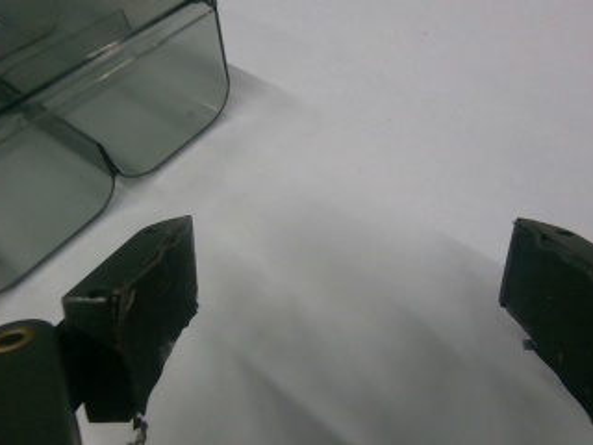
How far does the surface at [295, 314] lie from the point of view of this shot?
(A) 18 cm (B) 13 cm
B
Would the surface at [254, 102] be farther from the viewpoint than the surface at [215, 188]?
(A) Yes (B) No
A
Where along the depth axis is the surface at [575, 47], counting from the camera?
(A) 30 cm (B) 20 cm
B
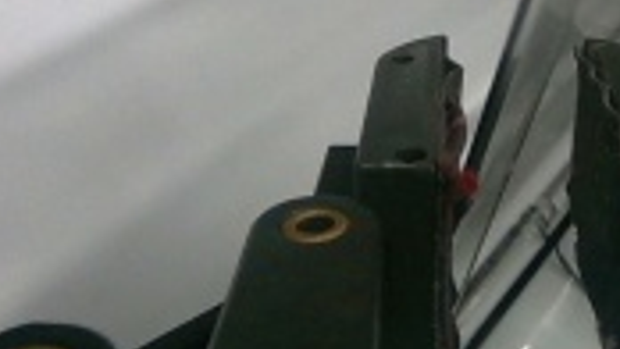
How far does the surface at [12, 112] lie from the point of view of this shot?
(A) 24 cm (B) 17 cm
B
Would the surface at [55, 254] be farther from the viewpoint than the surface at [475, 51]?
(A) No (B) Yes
A
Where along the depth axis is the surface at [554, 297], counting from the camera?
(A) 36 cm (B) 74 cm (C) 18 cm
C
